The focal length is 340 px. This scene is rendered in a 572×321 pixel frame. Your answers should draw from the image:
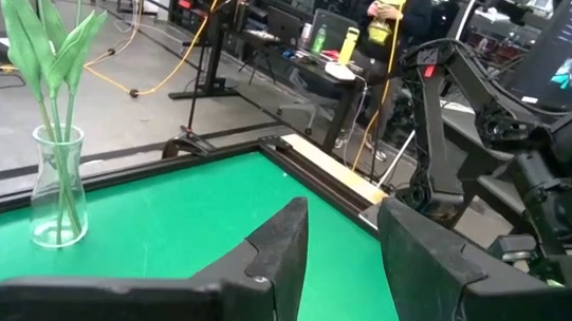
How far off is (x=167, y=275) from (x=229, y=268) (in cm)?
42.5

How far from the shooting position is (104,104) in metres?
2.650

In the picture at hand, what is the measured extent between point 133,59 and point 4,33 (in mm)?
1015

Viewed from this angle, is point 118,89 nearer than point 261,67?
Yes

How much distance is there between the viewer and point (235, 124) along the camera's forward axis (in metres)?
3.021

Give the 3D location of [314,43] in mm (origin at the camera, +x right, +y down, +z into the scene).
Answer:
(210, -849, 2471)

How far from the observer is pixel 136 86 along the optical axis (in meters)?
3.100

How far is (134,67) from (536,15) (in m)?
3.368

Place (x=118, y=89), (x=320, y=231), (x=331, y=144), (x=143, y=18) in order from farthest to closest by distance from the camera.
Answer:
(x=143, y=18)
(x=118, y=89)
(x=331, y=144)
(x=320, y=231)

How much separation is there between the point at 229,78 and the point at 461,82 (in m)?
3.634

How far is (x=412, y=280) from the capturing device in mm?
76

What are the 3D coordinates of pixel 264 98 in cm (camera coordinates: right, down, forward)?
(-22.4, -67.1, 373.2)

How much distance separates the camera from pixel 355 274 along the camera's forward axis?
0.541 m

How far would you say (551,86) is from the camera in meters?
0.940

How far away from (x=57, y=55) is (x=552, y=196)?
0.555 metres

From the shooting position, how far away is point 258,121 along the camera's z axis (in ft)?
10.487

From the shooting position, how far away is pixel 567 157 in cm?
36.0

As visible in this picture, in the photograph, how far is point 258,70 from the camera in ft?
14.216

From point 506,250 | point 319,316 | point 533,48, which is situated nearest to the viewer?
point 506,250

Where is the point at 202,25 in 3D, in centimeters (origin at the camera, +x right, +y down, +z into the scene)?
(-58.9, -95.6, 244.8)

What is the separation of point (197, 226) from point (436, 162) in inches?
15.77

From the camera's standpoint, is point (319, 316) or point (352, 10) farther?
point (352, 10)
